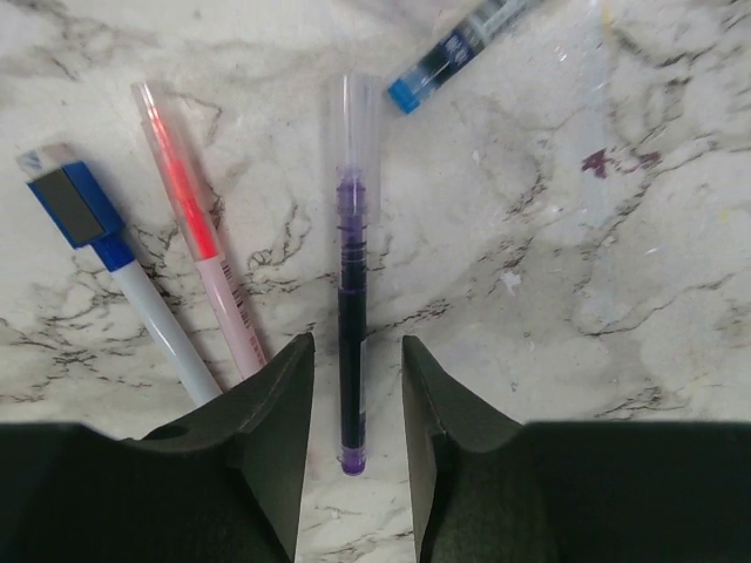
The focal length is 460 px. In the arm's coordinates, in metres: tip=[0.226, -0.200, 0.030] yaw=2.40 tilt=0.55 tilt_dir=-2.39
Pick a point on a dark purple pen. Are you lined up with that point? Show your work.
Dark purple pen: pixel (349, 305)
Where the gripper would land: (358, 337)
Error right in the image ≈ -0.003 m
Error up in the image ≈ 0.012 m
Image right, in the arm's axes = (cos(yaw), sin(yaw)) = (cos(2.40), sin(2.40)) = (-0.737, 0.675)
Image up, in the arm's axes = (-sin(yaw), cos(yaw)) = (-0.675, -0.737)
Move = error right * image right + error up * image up = -0.003 * (-0.737, 0.675) + 0.012 * (-0.675, -0.737) = (-0.006, -0.011) m
Goal = tip + move = (0.226, -0.200) + (-0.006, -0.011) = (0.220, -0.211) m
Length of the move = sqrt((-0.006)^2 + (-0.011)^2) = 0.013 m
Lined up (within 0.02 m)? 0.013 < 0.02, so yes
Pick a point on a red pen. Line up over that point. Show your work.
Red pen: pixel (194, 229)
Where the gripper would land: (358, 337)
Error right in the image ≈ -0.049 m
Error up in the image ≈ 0.038 m
Image right, in the arm's axes = (cos(yaw), sin(yaw)) = (cos(2.40), sin(2.40)) = (-0.737, 0.675)
Image up, in the arm's axes = (-sin(yaw), cos(yaw)) = (-0.675, -0.737)
Move = error right * image right + error up * image up = -0.049 * (-0.737, 0.675) + 0.038 * (-0.675, -0.737) = (0.010, -0.061) m
Goal = tip + move = (0.226, -0.200) + (0.010, -0.061) = (0.236, -0.261) m
Length of the move = sqrt(0.010^2 + (-0.061)^2) = 0.062 m
Lined up to begin with (within 0.02 m)? 0.062 >= 0.02, so no
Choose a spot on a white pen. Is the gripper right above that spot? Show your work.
White pen: pixel (159, 323)
Where the gripper would land: (358, 337)
Error right in the image ≈ -0.066 m
Error up in the image ≈ 0.006 m
Image right, in the arm's axes = (cos(yaw), sin(yaw)) = (cos(2.40), sin(2.40)) = (-0.737, 0.675)
Image up, in the arm's axes = (-sin(yaw), cos(yaw)) = (-0.675, -0.737)
Move = error right * image right + error up * image up = -0.066 * (-0.737, 0.675) + 0.006 * (-0.675, -0.737) = (0.045, -0.049) m
Goal = tip + move = (0.226, -0.200) + (0.045, -0.049) = (0.271, -0.249) m
Length of the move = sqrt(0.045^2 + (-0.049)^2) = 0.067 m
Lined up (within 0.02 m)? 0.067 >= 0.02, so no
